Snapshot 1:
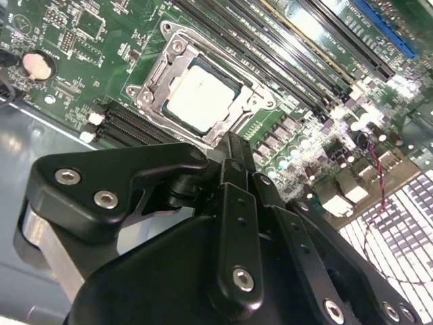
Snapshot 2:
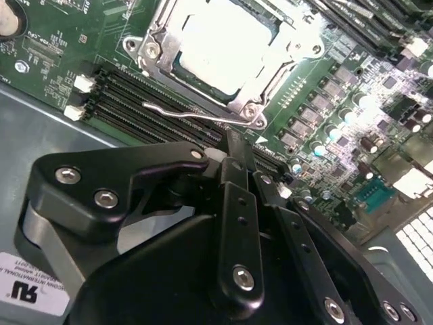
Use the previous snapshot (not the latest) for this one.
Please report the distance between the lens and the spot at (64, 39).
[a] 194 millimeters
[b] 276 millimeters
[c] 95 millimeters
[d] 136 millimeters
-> a
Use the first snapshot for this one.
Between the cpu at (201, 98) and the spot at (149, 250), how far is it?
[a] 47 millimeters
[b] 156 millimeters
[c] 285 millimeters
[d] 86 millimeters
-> b
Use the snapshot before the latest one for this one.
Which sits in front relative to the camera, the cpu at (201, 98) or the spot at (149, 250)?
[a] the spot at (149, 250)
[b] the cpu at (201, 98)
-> a
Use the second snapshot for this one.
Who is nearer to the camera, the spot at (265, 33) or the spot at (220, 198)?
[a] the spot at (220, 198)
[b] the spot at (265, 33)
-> a
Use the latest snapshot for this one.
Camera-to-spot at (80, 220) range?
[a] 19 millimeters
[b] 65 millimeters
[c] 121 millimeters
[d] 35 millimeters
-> b
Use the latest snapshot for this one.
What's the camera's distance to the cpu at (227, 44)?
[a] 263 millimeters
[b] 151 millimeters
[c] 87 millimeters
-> b
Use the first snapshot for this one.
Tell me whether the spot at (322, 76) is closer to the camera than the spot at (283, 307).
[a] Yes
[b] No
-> b
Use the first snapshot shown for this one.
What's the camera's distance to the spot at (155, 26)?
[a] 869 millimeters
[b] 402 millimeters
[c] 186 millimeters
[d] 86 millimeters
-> c
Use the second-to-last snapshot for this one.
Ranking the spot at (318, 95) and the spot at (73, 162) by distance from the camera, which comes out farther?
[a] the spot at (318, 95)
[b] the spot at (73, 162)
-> a
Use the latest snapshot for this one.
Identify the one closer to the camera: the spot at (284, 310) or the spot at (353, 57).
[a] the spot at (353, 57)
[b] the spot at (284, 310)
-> b
